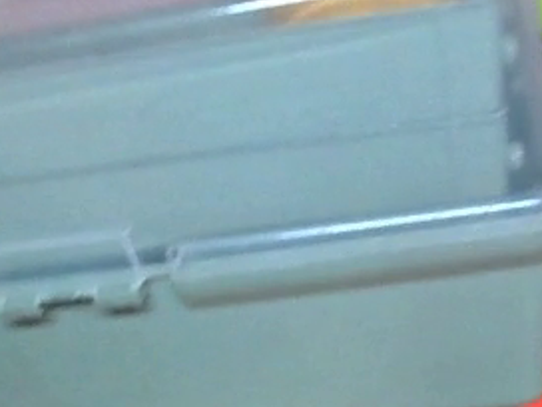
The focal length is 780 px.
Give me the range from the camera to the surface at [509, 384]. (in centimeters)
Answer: 34.3 centimeters
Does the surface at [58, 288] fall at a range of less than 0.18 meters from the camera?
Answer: No
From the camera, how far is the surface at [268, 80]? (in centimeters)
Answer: 30.3 centimeters
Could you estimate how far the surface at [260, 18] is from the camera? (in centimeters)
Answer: 29.5 centimeters
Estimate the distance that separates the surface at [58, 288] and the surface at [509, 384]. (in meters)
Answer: 0.205 meters
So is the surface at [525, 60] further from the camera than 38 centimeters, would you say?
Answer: No
